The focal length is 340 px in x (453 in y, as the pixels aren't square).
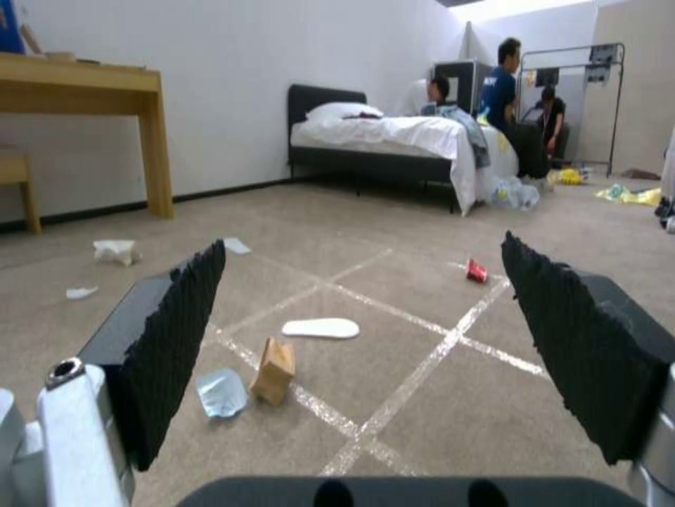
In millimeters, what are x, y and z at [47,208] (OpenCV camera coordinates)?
(-1970, -221, 2314)

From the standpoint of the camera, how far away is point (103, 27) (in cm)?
240.5

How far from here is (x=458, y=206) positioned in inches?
113.60

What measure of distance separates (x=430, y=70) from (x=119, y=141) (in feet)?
16.609

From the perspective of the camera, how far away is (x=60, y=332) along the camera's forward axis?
1.160 m

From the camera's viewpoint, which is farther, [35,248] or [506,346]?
[35,248]

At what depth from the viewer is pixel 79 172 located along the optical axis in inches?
95.66

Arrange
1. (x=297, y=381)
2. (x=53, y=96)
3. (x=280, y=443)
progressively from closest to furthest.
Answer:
(x=280, y=443) < (x=297, y=381) < (x=53, y=96)

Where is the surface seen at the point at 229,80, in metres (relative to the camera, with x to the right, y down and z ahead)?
(-1.005, -1.198, 3.181)

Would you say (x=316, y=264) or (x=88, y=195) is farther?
(x=88, y=195)

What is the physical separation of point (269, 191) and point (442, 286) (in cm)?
231.2

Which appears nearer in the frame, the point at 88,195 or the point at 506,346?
the point at 506,346

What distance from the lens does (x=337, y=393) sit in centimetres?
91.6

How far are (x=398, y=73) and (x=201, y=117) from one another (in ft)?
10.838

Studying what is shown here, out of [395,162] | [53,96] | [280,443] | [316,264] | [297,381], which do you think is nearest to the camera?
[280,443]

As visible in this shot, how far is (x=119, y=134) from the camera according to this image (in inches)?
102.48

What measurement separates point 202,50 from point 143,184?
99.8cm

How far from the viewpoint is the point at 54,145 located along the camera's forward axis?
2.314m

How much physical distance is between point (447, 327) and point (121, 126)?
8.673ft

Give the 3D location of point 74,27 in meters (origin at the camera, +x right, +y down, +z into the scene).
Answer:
(-1.763, -1.125, 2.286)

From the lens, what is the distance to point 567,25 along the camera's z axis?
5.386 metres

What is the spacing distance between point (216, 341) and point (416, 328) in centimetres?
68.0

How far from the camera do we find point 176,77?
2.821m
